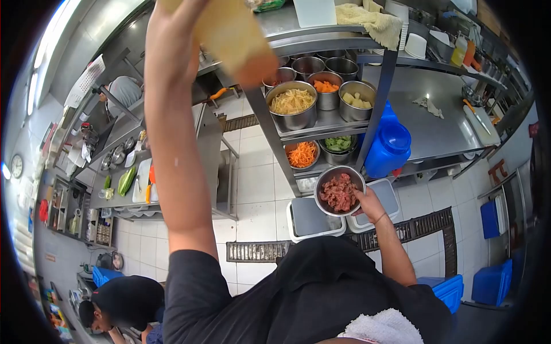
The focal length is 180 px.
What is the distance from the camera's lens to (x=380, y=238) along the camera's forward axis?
16.57 inches

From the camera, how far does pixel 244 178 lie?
1835mm

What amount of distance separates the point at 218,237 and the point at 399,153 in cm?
168.4

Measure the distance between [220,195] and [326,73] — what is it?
1.357 meters

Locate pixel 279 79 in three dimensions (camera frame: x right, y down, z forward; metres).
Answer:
(0.017, -0.350, 0.584)

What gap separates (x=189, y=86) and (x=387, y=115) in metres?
0.637

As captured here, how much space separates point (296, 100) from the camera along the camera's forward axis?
0.488 m

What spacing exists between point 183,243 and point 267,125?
346 mm

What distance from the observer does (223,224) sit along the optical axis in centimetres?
175.0

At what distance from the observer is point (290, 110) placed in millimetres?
485

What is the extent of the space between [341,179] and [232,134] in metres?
1.750

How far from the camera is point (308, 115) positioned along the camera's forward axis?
491 millimetres

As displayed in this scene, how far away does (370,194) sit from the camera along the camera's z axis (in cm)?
49.1

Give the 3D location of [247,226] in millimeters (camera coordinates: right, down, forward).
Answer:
(-254, 495, 1611)

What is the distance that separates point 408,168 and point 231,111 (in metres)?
2.243

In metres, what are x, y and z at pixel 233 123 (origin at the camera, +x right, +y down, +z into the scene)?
(-0.547, -0.668, 2.233)

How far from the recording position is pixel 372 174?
2.185 feet

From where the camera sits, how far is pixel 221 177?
1.635 m
